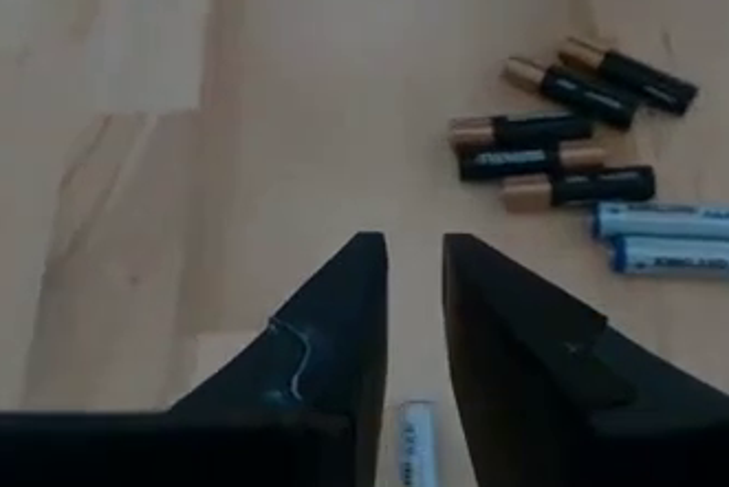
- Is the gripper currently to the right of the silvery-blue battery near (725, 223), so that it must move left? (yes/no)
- No
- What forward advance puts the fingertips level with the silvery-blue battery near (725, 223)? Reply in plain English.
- Depth-wise, along the approach, the silvery-blue battery near (725, 223) lies in front of the fingers by 3 inches.
